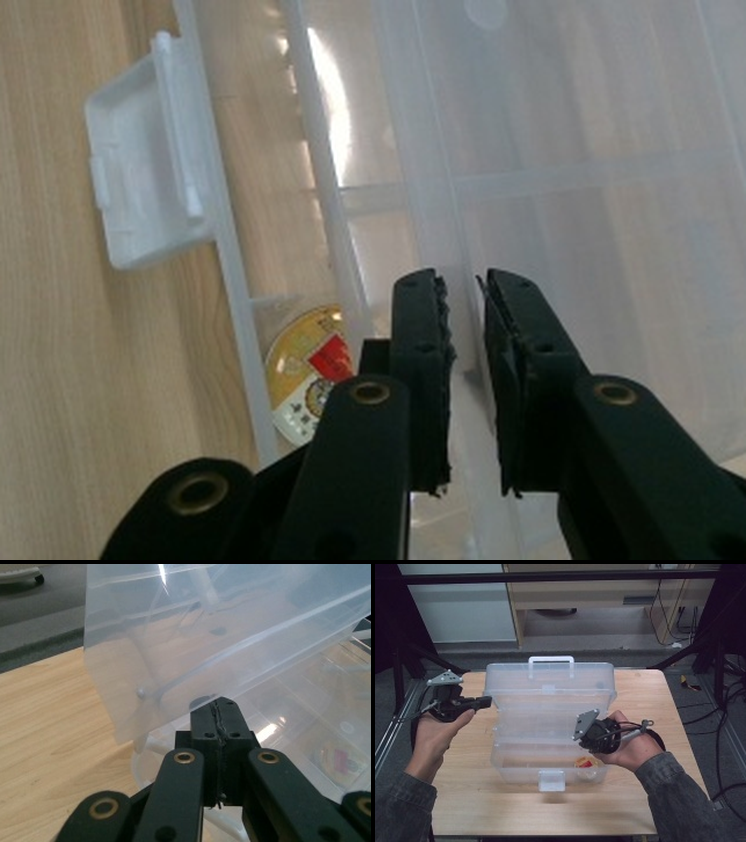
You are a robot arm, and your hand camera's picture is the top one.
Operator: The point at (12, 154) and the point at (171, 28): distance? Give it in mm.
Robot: I get 97 mm.
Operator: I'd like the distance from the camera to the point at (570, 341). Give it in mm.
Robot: Somewhere near 77 mm.
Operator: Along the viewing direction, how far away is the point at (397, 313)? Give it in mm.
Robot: About 92 mm from the camera.
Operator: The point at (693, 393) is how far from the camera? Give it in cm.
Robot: The point at (693, 393) sits about 18.6 cm away.
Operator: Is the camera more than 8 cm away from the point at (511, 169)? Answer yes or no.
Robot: yes
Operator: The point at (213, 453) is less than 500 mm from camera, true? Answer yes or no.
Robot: yes
